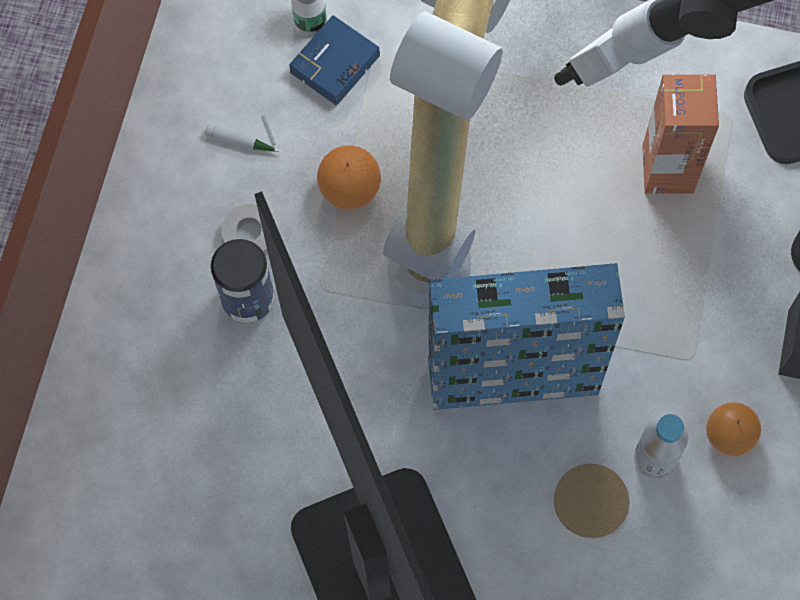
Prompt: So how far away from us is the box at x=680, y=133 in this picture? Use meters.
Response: 2.04 m

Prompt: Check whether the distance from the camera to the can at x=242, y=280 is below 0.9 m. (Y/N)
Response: N

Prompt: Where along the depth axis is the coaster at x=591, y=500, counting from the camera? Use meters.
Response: 2.08 m

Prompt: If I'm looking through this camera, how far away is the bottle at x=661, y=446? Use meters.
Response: 1.99 m

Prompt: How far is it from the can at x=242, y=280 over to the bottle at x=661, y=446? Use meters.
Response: 0.52 m

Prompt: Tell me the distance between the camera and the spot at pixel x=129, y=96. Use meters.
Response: 2.26 m

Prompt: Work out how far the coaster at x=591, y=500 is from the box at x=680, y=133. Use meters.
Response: 0.44 m

